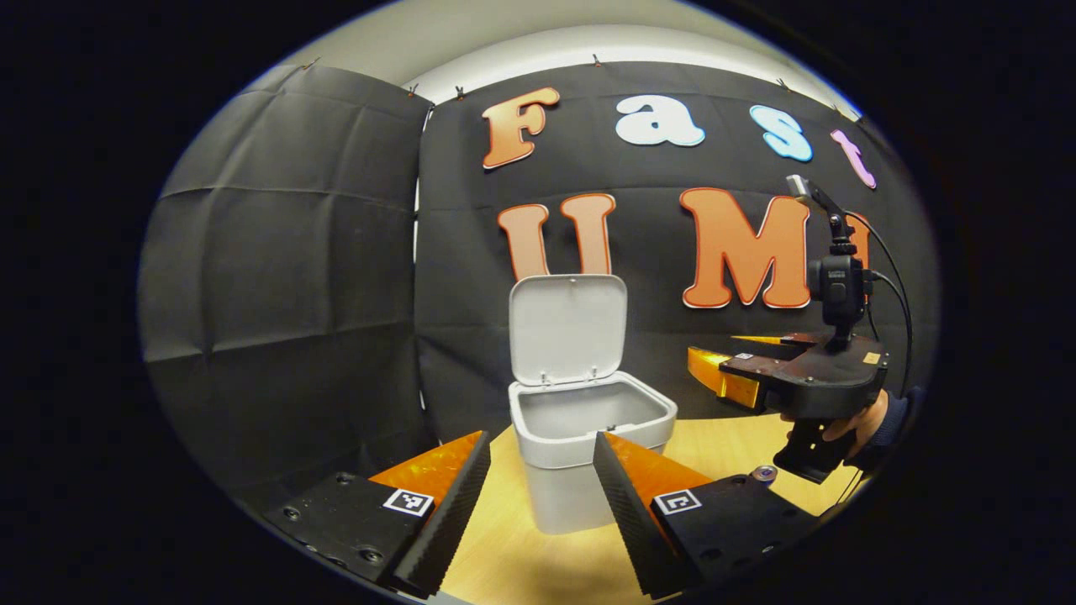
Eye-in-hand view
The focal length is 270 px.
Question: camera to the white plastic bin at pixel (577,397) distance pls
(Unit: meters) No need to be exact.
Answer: 0.50 meters

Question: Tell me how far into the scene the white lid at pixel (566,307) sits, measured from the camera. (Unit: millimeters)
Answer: 473 millimeters

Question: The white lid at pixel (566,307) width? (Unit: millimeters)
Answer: 219 millimeters

